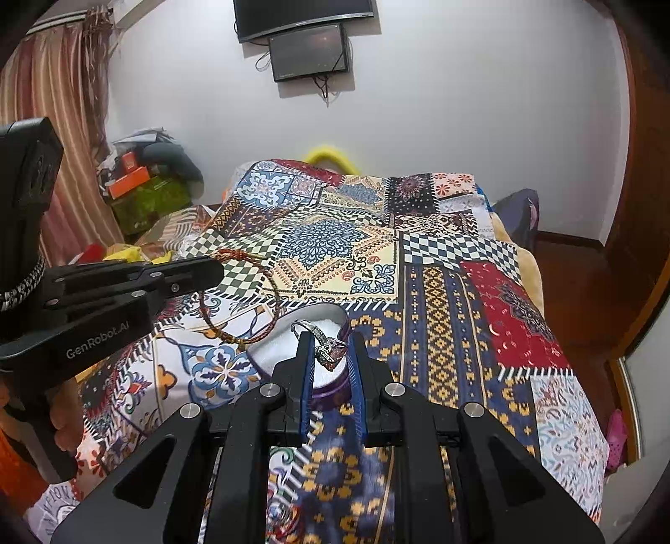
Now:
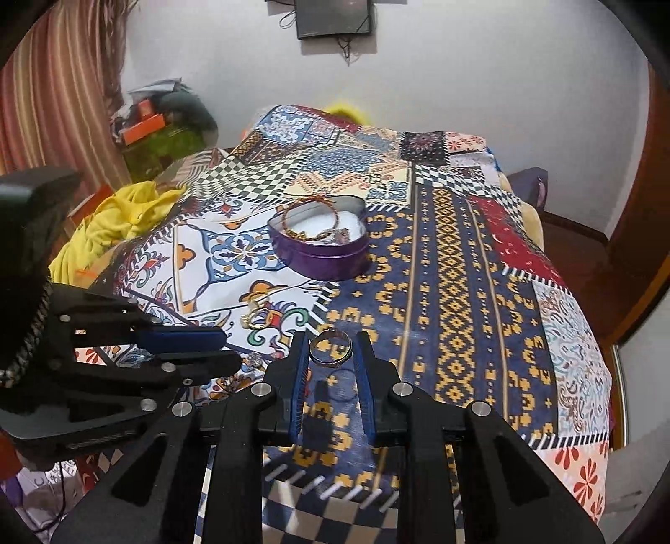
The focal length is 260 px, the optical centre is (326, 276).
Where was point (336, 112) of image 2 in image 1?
[318, 158]
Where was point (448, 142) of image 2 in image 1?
[435, 186]
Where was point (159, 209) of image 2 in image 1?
hidden
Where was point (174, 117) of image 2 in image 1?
[159, 169]
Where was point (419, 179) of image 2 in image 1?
[408, 256]
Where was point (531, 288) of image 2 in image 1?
[528, 389]
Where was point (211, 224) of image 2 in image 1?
[189, 336]
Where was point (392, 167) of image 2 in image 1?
[378, 243]
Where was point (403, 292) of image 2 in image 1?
hidden
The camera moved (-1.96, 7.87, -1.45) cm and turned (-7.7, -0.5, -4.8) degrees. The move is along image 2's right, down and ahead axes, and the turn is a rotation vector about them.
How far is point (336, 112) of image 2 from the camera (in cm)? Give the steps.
In image 1: (318, 158)
Lens distortion: too large to triangulate
Depth ≈ 126.0 cm
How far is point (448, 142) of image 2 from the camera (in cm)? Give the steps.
In image 1: (435, 186)
Lens distortion: too large to triangulate
Depth ≈ 60.3 cm
